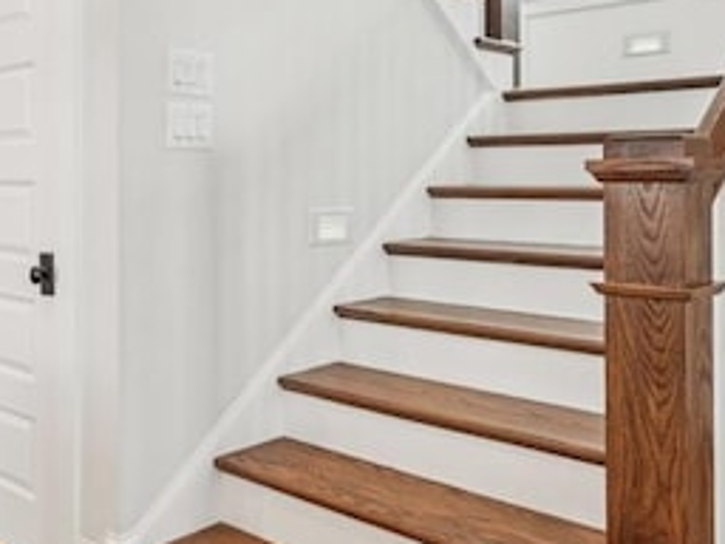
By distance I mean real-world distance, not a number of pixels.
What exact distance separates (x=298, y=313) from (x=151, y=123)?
84 centimetres

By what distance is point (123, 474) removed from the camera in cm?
240

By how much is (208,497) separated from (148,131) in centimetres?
108

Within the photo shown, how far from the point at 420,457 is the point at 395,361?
443mm

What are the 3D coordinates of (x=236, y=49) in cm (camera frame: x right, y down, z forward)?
(-38, -67, 264)

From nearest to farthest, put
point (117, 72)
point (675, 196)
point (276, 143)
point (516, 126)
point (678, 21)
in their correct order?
point (675, 196) → point (117, 72) → point (276, 143) → point (516, 126) → point (678, 21)

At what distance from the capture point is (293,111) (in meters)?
2.86

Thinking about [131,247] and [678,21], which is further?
[678,21]

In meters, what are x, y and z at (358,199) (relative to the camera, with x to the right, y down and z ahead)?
(-0.03, -0.26, 3.16)

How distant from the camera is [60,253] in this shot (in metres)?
2.49

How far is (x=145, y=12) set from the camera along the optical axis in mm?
2340

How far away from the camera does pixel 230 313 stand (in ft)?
8.81

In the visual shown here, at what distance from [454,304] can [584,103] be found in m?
1.15

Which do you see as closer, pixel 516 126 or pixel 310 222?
pixel 310 222

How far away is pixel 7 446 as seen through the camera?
278cm

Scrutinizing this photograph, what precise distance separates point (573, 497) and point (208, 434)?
99 centimetres

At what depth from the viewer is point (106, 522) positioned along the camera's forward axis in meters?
2.44

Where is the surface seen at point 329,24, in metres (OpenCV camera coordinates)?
(-0.12, -0.84, 2.99)

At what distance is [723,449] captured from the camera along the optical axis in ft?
5.47

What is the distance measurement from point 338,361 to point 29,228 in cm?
111

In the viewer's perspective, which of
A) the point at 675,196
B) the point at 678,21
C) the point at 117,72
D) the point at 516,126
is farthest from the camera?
the point at 678,21

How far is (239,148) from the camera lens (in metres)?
2.67

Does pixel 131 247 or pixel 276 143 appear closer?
pixel 131 247
